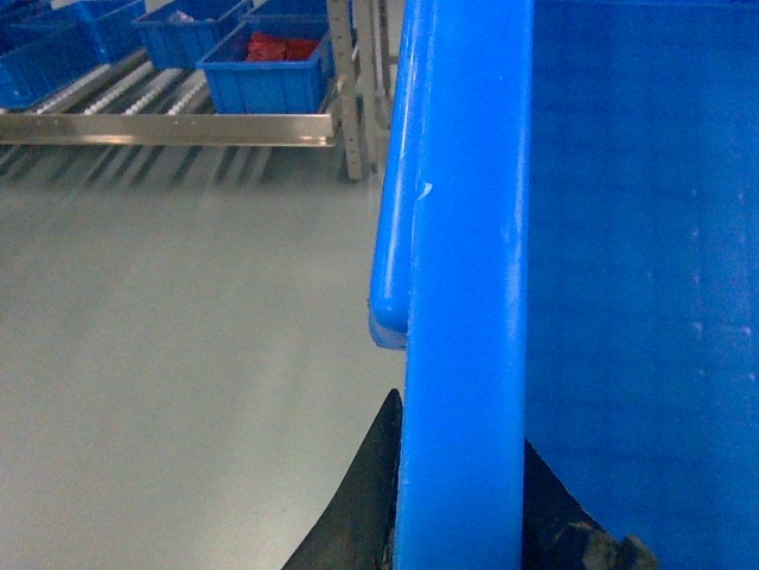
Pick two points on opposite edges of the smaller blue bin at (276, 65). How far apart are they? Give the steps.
Physical span: about 37.3 cm
Edge pixels: (198, 65), (330, 65)
Span in pixels = 330 - 198 = 132 px
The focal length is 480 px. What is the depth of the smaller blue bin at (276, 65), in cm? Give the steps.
Distance from the camera = focal length * physical span / span in pixels = 480 * 37.3 / 132 = 135.6 cm
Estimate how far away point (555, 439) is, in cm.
21.1
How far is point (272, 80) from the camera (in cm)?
134.5
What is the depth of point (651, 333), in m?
0.22
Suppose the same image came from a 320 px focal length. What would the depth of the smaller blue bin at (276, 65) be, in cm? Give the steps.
Distance from the camera = focal length * physical span / span in pixels = 320 * 37.3 / 132 = 90.4 cm
